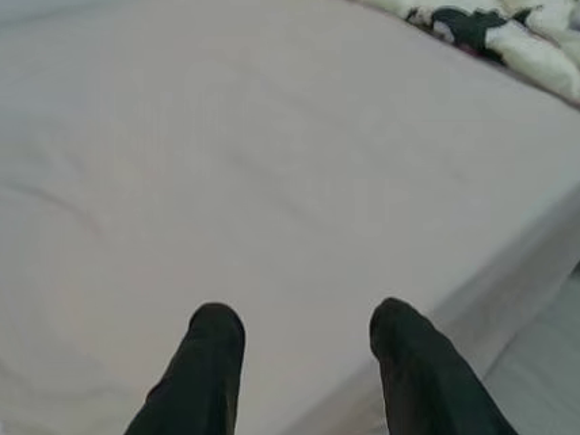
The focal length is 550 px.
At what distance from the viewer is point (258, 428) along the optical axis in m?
0.48

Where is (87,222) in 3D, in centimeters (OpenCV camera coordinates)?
(-23.2, 0.6, 62.5)

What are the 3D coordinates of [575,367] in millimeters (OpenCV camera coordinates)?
(534, 283, 1052)

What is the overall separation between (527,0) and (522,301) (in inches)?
21.99

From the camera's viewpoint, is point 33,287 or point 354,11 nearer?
point 33,287

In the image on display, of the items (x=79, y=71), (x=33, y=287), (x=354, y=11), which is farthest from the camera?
(x=354, y=11)

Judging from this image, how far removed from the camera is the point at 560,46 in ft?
3.09

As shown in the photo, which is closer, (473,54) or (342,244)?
(342,244)

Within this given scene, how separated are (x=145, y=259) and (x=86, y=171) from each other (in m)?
0.17

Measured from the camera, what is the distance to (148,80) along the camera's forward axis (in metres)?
0.85

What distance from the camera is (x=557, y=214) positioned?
742mm

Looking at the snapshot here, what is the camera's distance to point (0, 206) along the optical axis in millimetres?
626

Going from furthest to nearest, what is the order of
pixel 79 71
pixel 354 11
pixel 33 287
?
pixel 354 11 → pixel 79 71 → pixel 33 287

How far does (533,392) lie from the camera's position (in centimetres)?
100.3

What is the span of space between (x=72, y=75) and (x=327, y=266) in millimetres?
514

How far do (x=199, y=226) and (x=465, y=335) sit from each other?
345 mm

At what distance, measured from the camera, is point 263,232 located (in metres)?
0.65

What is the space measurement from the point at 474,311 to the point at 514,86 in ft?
1.46

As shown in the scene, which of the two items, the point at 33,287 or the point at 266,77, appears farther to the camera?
the point at 266,77

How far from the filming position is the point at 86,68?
85.8 centimetres

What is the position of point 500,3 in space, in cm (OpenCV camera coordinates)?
(38.4, -39.1, 105.0)

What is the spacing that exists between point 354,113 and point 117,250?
41.4cm

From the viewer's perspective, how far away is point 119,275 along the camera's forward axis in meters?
0.58
